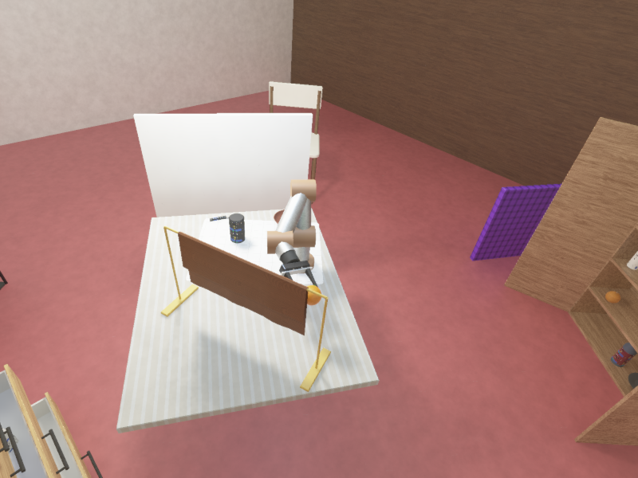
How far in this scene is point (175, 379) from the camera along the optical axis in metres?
1.125

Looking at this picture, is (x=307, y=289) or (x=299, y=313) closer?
(x=307, y=289)

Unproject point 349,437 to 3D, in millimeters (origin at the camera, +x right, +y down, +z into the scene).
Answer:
(140, 909, 1701)

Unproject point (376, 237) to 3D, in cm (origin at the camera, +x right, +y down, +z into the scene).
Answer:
(44.2, -1.5, 288.5)

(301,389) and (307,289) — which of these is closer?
(307,289)

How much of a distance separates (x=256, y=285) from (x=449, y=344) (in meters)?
1.502

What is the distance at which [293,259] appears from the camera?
129.6 cm

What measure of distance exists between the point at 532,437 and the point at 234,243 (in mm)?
1678

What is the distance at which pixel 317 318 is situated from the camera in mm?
1354

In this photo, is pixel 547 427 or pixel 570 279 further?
pixel 570 279

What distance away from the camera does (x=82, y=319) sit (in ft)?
6.778

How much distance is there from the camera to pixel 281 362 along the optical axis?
120.3cm

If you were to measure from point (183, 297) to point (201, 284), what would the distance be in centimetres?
16.3

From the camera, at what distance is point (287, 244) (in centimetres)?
133.2

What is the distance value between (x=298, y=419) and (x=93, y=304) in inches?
53.42

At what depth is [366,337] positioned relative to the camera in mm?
2142

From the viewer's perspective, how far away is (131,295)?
87.64 inches

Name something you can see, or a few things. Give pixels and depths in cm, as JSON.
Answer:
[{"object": "can", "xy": [237, 228], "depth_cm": 157.9}]
